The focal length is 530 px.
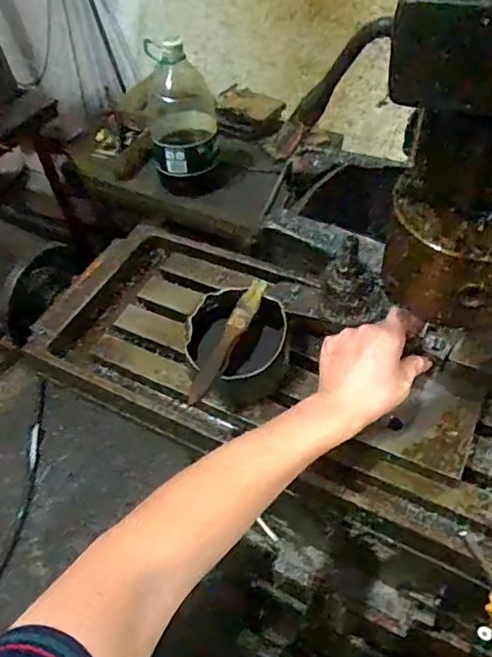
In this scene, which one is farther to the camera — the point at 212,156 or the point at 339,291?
the point at 212,156

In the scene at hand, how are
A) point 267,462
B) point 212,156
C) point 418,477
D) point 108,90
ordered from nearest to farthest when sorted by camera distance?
point 267,462, point 418,477, point 212,156, point 108,90

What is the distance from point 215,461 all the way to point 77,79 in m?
2.13

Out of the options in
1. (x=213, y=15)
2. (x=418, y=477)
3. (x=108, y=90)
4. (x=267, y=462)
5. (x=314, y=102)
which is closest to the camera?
(x=314, y=102)

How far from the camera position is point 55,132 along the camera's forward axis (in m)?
1.61

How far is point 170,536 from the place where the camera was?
331 mm

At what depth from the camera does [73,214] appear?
191.5cm

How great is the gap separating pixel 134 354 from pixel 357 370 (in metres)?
0.26

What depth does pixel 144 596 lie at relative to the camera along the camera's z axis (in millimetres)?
300

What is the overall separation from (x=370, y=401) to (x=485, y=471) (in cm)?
13.1

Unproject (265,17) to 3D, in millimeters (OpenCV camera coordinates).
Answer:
(62, -1018, 1771)

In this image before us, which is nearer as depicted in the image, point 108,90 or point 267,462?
point 267,462

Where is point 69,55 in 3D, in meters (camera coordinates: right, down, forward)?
(-0.673, -1.036, 2.027)

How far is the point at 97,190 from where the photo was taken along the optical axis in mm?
1736

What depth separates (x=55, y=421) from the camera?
1519 mm

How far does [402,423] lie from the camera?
0.49 metres

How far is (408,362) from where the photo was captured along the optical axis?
0.48 meters

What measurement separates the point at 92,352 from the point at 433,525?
0.39 m

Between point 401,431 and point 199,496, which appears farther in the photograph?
point 401,431

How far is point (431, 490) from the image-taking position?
18.43 inches

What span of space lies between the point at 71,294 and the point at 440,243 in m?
0.46

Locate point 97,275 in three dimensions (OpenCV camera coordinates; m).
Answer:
(-0.194, -0.069, 0.686)

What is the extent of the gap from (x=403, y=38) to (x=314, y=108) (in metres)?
0.09
